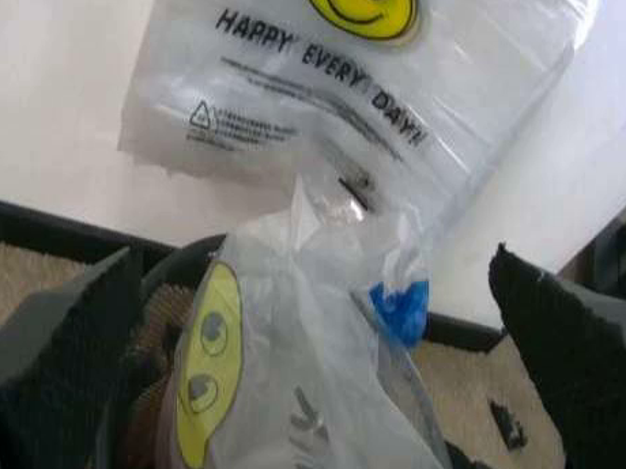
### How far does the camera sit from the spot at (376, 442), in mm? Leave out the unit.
239

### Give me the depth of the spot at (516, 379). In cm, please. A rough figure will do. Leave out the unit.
85

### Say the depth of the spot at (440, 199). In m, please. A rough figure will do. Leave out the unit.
0.43

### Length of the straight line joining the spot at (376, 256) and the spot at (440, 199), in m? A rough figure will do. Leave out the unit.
0.13

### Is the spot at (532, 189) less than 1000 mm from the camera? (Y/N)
Y

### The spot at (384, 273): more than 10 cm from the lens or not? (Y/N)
Y

